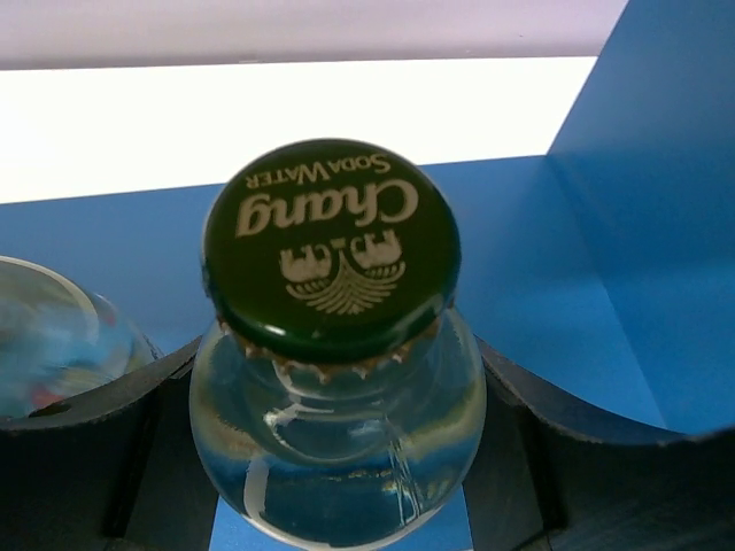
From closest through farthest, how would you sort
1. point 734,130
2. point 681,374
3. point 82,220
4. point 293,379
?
point 293,379 < point 734,130 < point 681,374 < point 82,220

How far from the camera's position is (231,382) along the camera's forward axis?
0.08 metres

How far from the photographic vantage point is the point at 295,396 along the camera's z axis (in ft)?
0.23

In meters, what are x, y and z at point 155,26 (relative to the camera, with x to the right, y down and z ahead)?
(-0.143, -0.171, 0.303)

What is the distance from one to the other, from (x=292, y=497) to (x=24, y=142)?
310 millimetres

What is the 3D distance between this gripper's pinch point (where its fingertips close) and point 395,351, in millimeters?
85

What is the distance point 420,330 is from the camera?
6.6 centimetres

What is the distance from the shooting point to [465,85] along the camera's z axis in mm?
319

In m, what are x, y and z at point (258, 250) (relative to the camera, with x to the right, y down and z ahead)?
(-0.016, -0.004, 0.067)

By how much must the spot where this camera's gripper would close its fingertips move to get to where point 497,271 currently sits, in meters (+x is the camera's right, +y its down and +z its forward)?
(0.076, -0.021, 0.088)

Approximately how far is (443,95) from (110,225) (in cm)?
22.8

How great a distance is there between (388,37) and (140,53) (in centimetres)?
17.9

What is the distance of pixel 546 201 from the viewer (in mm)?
259

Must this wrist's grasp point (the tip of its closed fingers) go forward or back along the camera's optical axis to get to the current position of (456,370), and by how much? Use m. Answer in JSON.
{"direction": "back", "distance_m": 0.063}

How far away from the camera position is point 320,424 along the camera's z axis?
0.240ft

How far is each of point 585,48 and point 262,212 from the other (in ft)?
1.22

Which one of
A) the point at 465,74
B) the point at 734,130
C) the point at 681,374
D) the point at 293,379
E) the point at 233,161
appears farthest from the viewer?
the point at 465,74

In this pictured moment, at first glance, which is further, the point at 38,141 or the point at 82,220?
the point at 38,141

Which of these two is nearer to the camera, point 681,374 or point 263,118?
point 681,374

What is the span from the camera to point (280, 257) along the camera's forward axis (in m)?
0.07

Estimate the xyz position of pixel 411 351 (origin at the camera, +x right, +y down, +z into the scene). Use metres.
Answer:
(0.007, 0.011, 0.068)

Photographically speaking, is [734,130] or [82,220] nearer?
[734,130]

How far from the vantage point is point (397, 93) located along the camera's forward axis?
0.31 m

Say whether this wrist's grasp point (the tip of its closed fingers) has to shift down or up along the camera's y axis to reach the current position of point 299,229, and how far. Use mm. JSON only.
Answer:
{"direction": "up", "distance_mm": 25}

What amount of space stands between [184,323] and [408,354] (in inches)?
6.99

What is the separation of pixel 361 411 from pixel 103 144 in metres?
0.28

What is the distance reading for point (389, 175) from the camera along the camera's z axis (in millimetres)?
75
